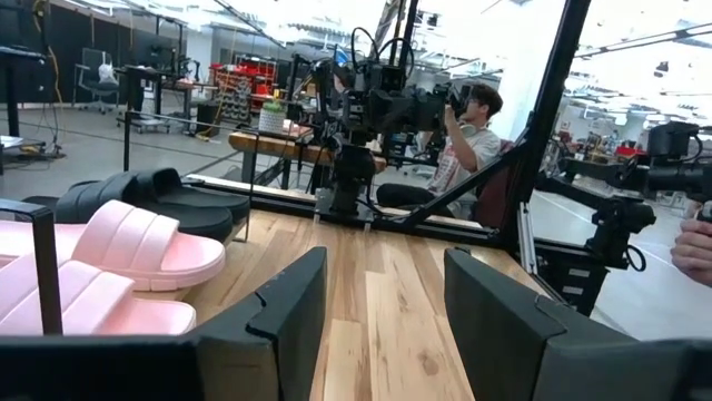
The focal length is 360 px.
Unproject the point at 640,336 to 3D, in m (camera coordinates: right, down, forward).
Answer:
(1.781, 0.839, 2.251)

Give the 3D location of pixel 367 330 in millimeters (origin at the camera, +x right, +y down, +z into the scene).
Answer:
(11, 149, 425)

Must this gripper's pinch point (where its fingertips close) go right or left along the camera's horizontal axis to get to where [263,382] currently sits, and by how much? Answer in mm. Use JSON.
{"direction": "left", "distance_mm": 23}

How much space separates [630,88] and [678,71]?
0.458 metres

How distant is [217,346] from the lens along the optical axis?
3.9 cm

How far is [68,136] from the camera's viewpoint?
456.7cm

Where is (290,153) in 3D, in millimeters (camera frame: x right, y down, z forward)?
(-334, -251, 1787)

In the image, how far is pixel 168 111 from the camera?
5196 mm

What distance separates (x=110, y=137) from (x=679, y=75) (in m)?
7.154

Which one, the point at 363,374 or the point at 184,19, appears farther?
the point at 184,19

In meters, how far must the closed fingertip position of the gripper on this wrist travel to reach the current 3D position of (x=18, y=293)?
0.255

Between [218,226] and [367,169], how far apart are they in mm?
362

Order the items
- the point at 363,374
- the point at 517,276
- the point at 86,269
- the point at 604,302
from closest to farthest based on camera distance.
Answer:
the point at 86,269 → the point at 363,374 → the point at 517,276 → the point at 604,302

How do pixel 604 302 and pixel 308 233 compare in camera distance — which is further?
pixel 604 302

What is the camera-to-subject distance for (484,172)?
737mm

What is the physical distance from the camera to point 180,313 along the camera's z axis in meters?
0.283

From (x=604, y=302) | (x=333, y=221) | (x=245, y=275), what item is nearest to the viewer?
(x=245, y=275)

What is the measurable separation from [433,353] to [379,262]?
9.08 inches

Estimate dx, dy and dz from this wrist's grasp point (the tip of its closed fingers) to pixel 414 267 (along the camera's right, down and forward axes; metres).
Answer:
(0.086, 0.090, 0.510)

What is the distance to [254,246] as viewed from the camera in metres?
0.592

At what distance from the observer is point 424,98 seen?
0.553 m

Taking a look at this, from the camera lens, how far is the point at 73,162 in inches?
142.68

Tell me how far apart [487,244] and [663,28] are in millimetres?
5088

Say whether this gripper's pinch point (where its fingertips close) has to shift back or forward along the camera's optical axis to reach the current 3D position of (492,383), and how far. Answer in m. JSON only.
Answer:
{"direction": "back", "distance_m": 0.033}

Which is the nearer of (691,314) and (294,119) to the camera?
(294,119)

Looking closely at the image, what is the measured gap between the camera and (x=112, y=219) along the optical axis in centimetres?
34.3

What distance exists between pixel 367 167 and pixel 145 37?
5.396 metres
